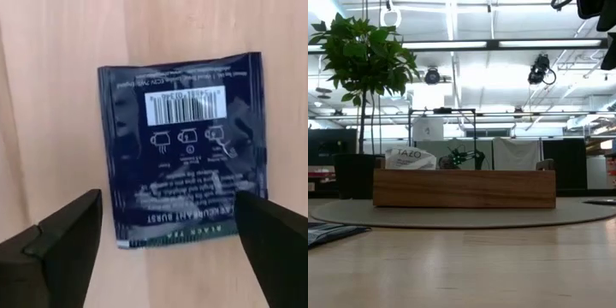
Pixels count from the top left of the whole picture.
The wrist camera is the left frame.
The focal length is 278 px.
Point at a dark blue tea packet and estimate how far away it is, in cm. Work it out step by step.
Pixel: (181, 150)
Edges: (179, 62), (196, 240)
Apparent size = sqrt((196 - 179)**2 + (240 - 62)**2) = 179 px
Real size ~ 7.3 cm
Distance = focal length * real size / apparent size = 278 * 7.3 / 179 = 11.3 cm
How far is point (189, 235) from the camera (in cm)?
11.7
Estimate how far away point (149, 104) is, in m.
0.105
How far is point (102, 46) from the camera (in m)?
0.106
